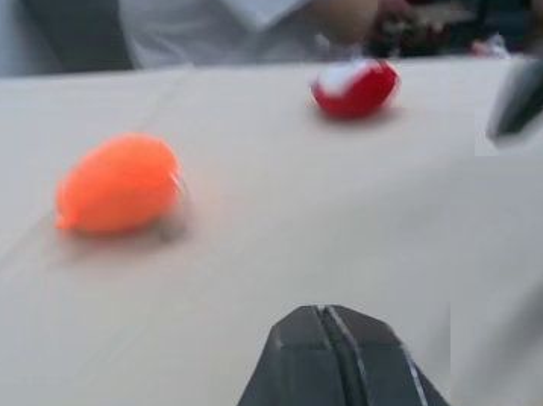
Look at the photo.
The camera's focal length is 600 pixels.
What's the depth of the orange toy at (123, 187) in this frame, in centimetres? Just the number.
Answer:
39.0
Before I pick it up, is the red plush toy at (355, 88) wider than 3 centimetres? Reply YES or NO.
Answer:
YES
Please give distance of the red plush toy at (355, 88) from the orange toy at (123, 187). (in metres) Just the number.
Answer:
0.230
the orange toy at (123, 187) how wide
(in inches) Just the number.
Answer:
3.2
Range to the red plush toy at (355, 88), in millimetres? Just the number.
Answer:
505
